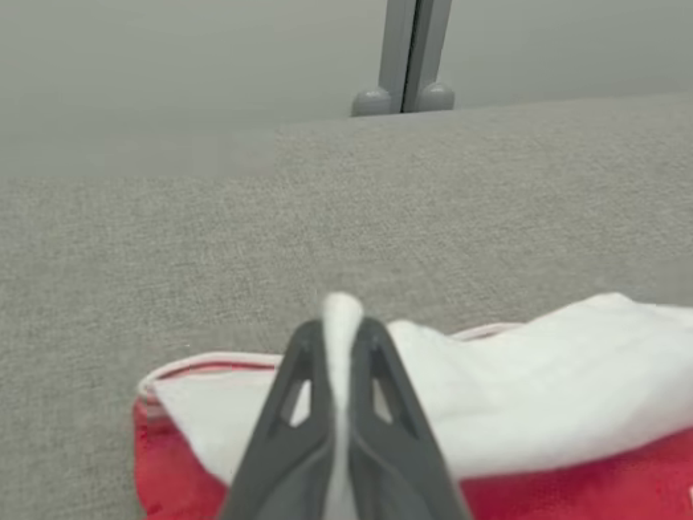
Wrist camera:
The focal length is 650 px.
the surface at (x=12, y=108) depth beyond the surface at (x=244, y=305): 34 cm.
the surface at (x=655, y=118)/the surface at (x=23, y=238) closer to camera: The surface at (x=23, y=238).
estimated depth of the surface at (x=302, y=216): 27 cm.
